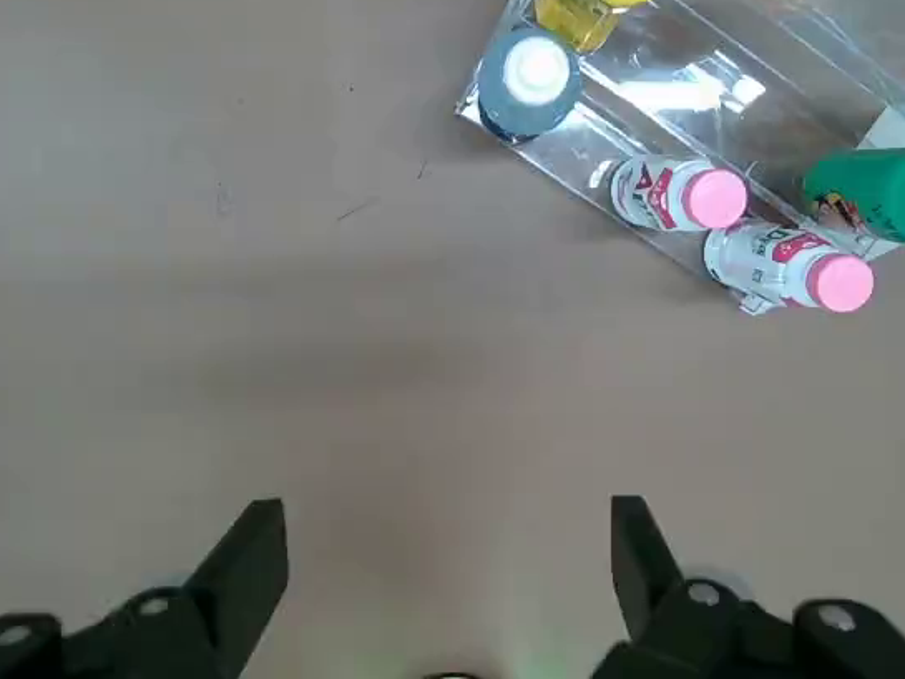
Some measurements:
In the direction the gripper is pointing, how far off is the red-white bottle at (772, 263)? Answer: 34cm
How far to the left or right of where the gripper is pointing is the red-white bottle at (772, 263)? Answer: 23cm right
